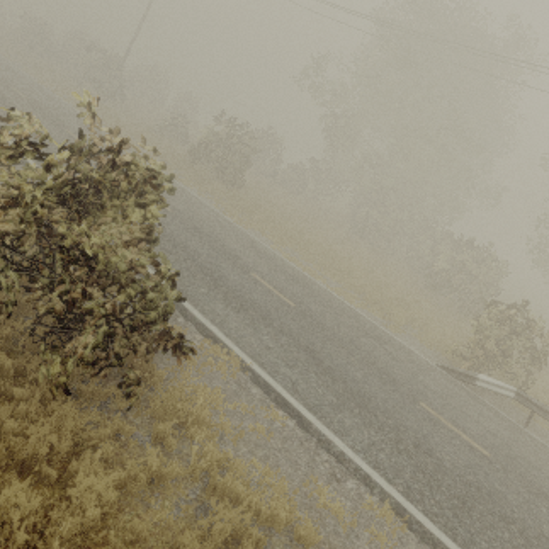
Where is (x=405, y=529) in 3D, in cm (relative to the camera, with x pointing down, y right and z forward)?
(365, 194, 830)

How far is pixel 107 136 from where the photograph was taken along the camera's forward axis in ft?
23.5

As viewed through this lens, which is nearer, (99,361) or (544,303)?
(99,361)

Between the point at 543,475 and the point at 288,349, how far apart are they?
6.10m

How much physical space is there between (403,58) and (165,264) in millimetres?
24199

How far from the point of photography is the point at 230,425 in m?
8.80

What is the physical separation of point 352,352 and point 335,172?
25.2 metres

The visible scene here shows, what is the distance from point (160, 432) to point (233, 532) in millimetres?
1663

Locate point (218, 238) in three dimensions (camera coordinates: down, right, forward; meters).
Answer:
(-1.22, -1.73, 17.48)

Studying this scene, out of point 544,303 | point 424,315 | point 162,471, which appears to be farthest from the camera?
point 544,303

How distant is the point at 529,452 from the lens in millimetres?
12778

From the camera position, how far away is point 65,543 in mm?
5768

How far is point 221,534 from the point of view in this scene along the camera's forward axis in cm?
644

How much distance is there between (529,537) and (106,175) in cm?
884

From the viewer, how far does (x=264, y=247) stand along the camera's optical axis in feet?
64.3

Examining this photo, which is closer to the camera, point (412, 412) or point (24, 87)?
point (412, 412)

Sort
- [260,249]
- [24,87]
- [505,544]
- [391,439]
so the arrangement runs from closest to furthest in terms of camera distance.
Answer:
[505,544], [391,439], [260,249], [24,87]

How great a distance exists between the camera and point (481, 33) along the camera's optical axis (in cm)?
2875

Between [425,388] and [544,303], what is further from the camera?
[544,303]

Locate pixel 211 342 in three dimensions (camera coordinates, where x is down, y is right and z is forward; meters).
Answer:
(1.29, -1.20, 11.18)

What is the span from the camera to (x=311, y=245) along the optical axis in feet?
74.5
